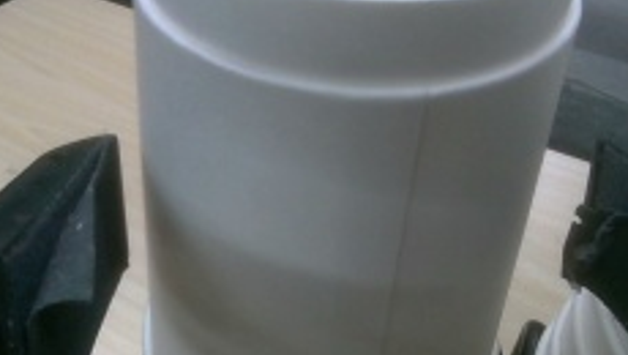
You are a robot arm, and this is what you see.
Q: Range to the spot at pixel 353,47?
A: Around 72 mm.
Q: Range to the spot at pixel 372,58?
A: Around 70 mm.
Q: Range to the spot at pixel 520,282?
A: Around 352 mm.
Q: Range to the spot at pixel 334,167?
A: Around 88 mm.
